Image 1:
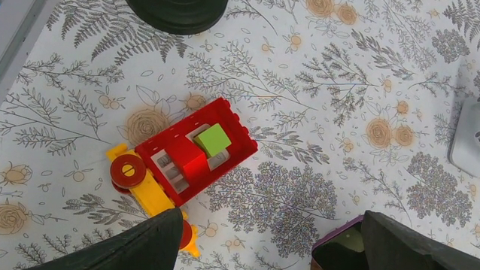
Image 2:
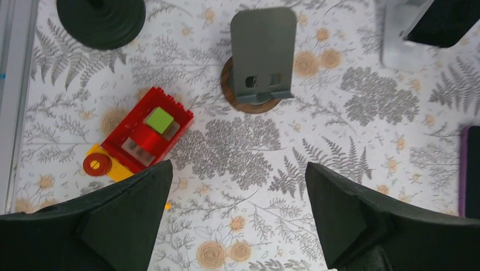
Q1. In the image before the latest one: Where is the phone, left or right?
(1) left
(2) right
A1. (2) right

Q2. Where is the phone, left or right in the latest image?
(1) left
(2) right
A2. (2) right

